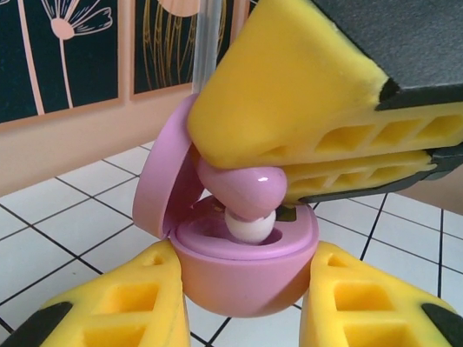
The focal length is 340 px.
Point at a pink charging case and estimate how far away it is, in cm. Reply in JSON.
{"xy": [234, 278], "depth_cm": 7.6}
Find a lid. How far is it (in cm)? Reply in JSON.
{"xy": [170, 187], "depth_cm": 7.8}
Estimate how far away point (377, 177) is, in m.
0.097
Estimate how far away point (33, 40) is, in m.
0.514
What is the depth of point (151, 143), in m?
0.774
